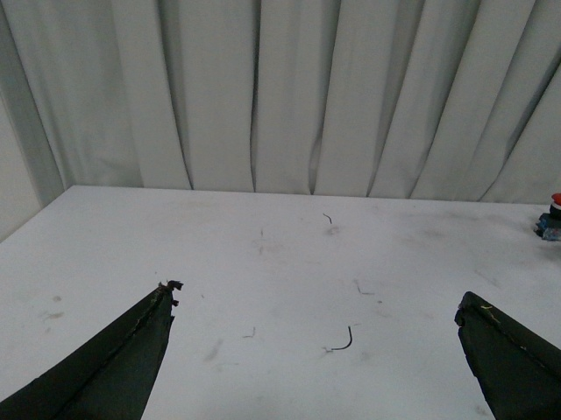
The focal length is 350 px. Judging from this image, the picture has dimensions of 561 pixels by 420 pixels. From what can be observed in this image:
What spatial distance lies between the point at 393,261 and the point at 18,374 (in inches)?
18.57

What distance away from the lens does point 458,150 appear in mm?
607

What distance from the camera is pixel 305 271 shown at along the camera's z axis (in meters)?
0.494

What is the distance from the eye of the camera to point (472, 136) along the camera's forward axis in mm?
586

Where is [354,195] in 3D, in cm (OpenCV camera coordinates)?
(14.4, -3.7, 68.6)

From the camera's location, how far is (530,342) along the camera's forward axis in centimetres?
7.7

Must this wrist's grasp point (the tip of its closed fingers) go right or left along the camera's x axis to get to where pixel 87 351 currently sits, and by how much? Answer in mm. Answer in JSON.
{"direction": "left", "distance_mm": 48}

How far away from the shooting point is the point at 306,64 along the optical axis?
53.6cm

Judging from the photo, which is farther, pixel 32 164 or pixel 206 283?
pixel 32 164

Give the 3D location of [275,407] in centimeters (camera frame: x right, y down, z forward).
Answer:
(-0.5, 17.9, 32.2)

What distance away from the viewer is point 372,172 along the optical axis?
25.76 inches

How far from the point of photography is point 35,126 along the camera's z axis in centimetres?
58.8

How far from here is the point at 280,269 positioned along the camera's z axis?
19.58 inches

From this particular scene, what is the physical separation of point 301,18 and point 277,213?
310 mm

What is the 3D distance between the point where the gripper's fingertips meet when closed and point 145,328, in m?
0.046

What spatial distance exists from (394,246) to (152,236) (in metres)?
0.384

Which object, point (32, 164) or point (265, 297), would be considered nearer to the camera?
point (265, 297)

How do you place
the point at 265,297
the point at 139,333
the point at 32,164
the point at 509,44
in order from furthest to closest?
the point at 32,164, the point at 509,44, the point at 265,297, the point at 139,333

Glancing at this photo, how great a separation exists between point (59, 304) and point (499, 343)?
0.475 meters

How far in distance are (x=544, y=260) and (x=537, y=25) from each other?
1.136ft

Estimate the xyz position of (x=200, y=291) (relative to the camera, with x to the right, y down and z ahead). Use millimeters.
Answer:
(-104, 100, 450)

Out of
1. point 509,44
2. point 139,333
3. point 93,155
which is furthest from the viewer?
point 93,155

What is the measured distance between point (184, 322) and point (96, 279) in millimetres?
152

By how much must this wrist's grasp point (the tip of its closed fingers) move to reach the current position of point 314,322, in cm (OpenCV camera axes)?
(3.0, 10.6, 31.1)

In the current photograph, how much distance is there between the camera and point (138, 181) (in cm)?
68.8

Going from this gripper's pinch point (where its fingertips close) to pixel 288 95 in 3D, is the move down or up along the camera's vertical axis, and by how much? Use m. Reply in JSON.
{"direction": "up", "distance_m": 0.214}

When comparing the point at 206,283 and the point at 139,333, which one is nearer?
the point at 139,333
